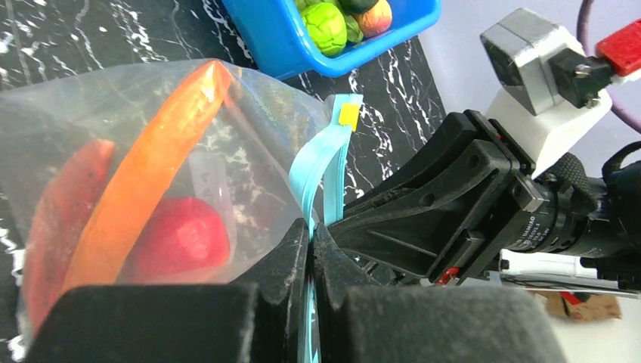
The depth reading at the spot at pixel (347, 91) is 524mm.
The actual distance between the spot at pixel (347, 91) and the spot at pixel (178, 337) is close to 524mm.
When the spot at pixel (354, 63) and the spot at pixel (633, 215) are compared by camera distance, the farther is the spot at pixel (354, 63).
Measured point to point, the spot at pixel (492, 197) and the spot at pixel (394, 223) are 58mm apart.
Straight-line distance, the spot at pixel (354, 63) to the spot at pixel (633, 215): 267mm.
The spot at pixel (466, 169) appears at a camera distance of 176mm.
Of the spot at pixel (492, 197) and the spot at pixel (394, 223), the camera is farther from the spot at pixel (394, 223).
